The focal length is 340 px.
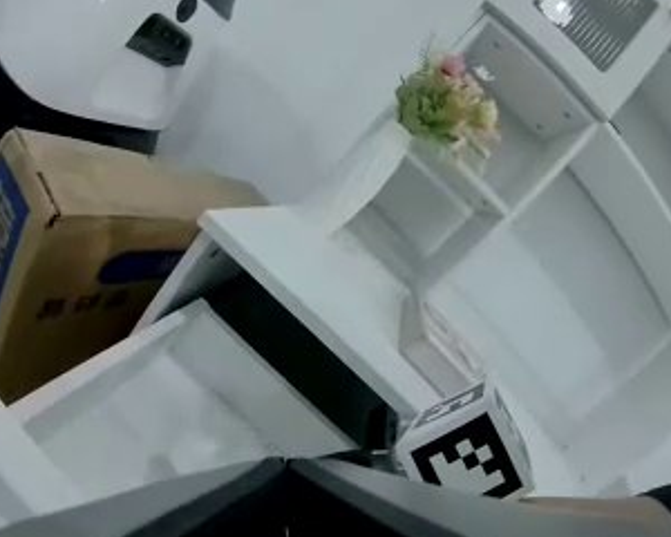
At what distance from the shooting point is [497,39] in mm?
569

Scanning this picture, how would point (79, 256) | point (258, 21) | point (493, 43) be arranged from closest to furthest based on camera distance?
point (79, 256) < point (493, 43) < point (258, 21)

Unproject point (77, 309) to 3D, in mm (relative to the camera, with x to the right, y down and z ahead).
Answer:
(-358, 53, 384)

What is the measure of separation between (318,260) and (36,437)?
1.177 feet

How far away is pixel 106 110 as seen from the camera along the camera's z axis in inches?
19.59

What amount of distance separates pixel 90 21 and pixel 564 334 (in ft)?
4.093

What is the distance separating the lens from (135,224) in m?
0.363

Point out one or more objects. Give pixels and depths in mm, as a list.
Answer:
- open drawer (130, 399): 302 mm

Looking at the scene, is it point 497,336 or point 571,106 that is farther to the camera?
point 497,336

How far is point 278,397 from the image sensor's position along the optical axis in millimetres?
396

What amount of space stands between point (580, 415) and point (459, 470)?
1051mm

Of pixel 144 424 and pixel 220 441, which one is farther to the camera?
pixel 220 441

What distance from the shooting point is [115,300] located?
0.446m

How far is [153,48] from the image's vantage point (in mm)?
501

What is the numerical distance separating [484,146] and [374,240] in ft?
1.302

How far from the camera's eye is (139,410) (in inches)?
11.85

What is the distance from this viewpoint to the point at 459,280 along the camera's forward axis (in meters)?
0.886

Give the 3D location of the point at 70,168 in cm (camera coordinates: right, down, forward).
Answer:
(-29.6, -12.1, 30.9)
